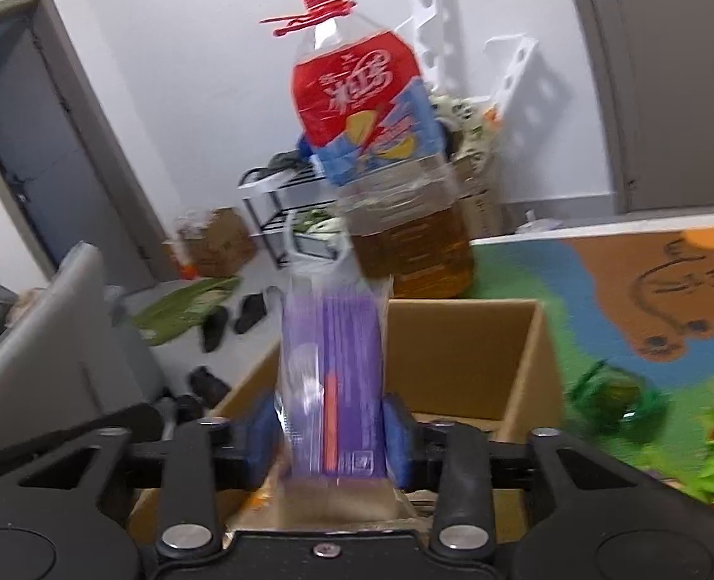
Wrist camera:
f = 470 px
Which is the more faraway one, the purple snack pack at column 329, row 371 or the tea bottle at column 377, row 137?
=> tea bottle
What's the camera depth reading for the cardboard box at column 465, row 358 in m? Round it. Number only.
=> 0.27
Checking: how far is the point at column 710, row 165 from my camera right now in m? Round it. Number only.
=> 1.40
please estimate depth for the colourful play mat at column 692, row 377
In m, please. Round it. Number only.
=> 0.25
